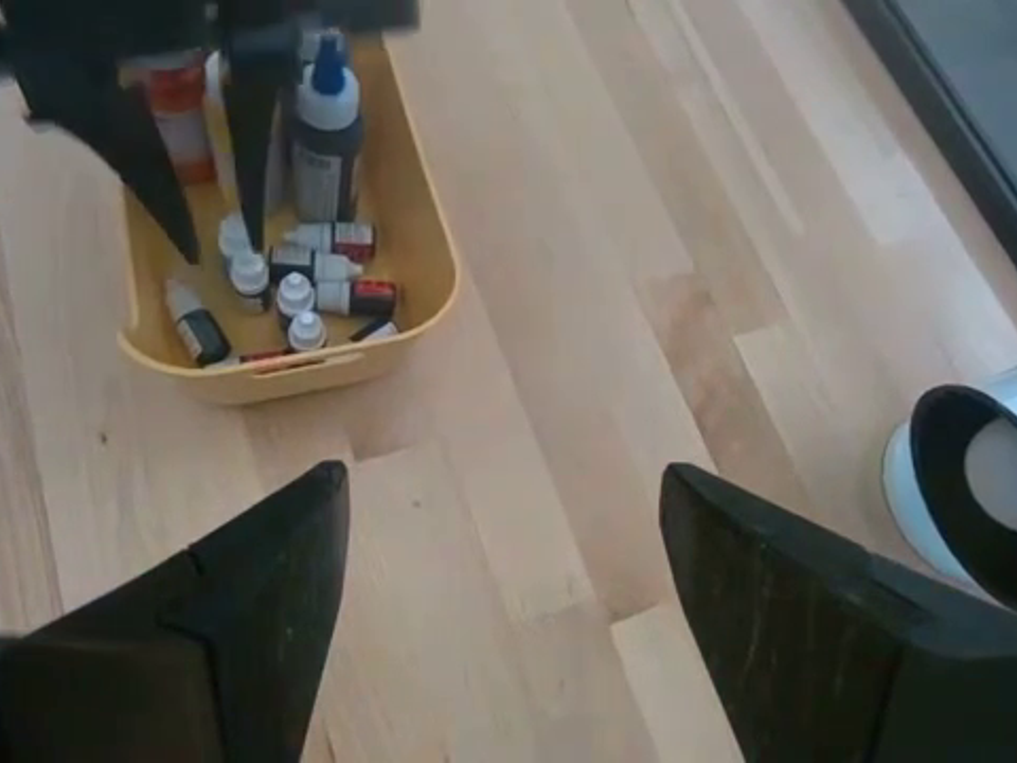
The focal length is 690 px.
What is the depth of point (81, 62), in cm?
22.8
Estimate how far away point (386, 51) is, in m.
0.338
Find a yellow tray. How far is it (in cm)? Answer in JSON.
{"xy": [416, 263], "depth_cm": 34.7}
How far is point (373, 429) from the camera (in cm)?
35.6
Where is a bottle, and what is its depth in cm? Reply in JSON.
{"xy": [325, 130], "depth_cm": 31.1}
